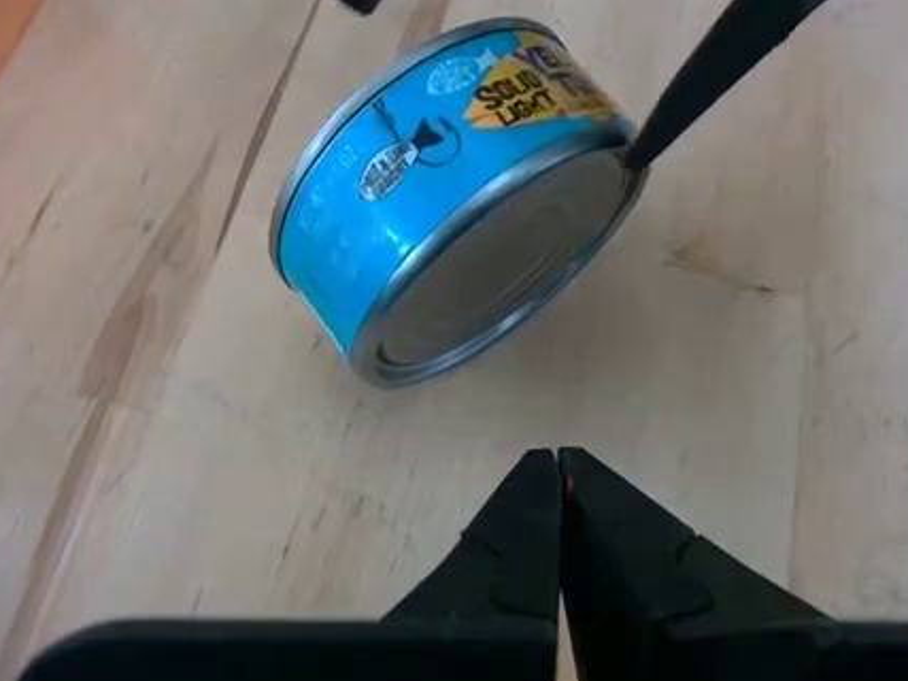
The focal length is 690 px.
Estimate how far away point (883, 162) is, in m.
0.225
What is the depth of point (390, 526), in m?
0.179
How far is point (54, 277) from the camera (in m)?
0.198
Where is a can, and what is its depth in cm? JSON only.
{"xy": [445, 198], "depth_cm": 12.0}
